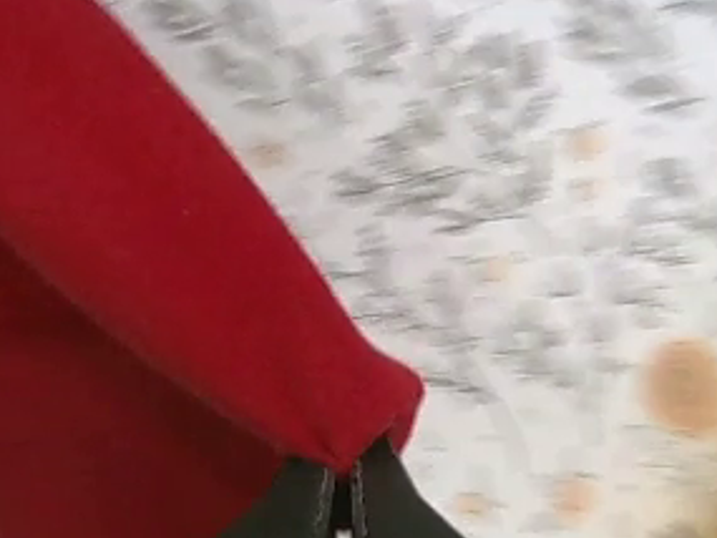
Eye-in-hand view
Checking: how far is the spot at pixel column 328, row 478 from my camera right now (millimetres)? It's roughly 115 mm from the lens.
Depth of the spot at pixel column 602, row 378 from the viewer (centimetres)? Close to 39.2 cm.
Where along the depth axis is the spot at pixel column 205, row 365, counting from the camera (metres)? About 0.143 m.
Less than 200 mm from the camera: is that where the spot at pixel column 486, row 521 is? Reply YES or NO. NO
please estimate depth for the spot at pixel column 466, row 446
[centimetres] About 37.4 cm.
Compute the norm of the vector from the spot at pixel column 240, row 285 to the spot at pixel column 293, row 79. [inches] ~9.6 in
